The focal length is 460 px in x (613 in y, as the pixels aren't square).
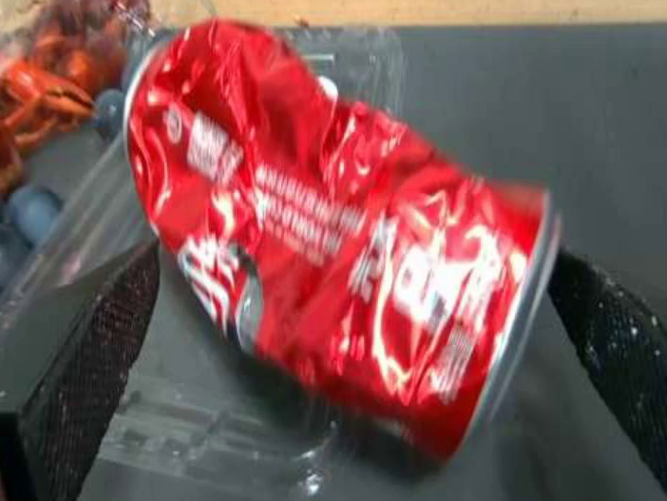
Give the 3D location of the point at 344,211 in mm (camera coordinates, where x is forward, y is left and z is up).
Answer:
(119, -3, 8)

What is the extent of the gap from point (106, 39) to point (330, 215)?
193 mm

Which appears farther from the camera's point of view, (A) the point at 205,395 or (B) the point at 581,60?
(B) the point at 581,60

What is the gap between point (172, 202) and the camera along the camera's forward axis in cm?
14.5

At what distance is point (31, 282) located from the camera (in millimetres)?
156

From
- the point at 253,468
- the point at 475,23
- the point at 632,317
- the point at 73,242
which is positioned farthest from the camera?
the point at 475,23

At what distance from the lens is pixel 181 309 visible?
15.9 cm

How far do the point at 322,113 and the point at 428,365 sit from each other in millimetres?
61

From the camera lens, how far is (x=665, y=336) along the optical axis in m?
0.087

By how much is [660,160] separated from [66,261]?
0.239 meters

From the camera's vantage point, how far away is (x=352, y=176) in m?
0.122

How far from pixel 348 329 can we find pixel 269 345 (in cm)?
2.4

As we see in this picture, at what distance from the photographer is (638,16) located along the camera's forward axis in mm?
281

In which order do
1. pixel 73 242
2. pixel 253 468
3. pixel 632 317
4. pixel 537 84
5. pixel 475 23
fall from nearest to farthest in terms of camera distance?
pixel 632 317, pixel 253 468, pixel 73 242, pixel 537 84, pixel 475 23

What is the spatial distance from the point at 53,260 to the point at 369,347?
13.0cm

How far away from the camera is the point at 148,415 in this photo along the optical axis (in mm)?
137

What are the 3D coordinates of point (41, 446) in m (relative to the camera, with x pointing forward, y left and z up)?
(0.073, 0.048, -0.024)

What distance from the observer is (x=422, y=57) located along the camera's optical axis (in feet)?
0.852

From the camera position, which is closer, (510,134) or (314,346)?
(314,346)

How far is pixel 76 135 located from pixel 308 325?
16.8 cm

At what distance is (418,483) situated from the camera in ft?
0.404

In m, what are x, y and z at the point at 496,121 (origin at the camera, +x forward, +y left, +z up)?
(0.218, -0.076, 0.046)

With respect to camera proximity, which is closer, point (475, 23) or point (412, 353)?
point (412, 353)
